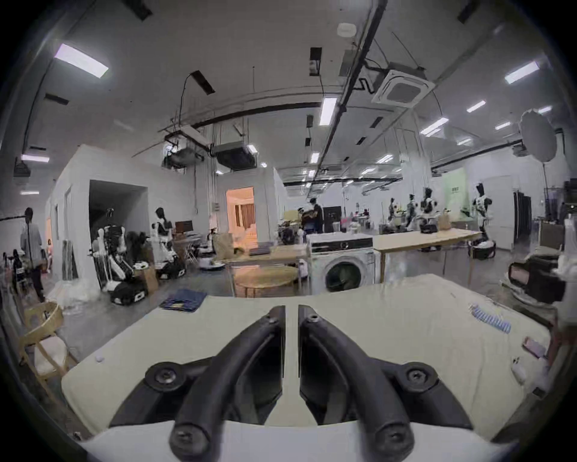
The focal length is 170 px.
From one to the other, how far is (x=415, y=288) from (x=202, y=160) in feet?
21.658

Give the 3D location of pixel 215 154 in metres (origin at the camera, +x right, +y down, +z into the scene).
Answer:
(-2.319, -2.451, 4.783)

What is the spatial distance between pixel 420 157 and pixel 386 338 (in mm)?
7184

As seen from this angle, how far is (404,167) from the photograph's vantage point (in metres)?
5.421

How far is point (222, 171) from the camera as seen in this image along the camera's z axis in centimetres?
624.9

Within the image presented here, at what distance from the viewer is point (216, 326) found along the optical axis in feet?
2.358

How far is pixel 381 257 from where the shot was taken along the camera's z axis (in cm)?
147.8

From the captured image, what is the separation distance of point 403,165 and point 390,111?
2.355 meters

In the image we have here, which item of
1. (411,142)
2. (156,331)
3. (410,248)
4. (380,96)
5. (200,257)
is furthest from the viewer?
(411,142)

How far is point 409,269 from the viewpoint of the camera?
8.580 ft

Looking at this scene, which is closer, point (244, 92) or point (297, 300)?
point (297, 300)

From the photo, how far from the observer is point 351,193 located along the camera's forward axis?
7.801 m

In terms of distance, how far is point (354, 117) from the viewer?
5848 mm

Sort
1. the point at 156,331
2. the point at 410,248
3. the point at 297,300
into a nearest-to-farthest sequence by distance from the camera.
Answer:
1. the point at 156,331
2. the point at 297,300
3. the point at 410,248

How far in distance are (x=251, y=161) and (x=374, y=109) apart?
531.6cm

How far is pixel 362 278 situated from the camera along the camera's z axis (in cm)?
147.2

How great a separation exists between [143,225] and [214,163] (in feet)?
11.667

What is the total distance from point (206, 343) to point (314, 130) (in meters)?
8.497

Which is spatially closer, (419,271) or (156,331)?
(156,331)

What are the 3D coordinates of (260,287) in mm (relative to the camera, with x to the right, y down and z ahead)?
(-275, 549, 1603)

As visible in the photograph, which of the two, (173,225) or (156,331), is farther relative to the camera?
(173,225)

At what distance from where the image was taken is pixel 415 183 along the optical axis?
508.2 cm

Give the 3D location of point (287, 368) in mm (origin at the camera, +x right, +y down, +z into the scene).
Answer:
(-4, 469, 466)
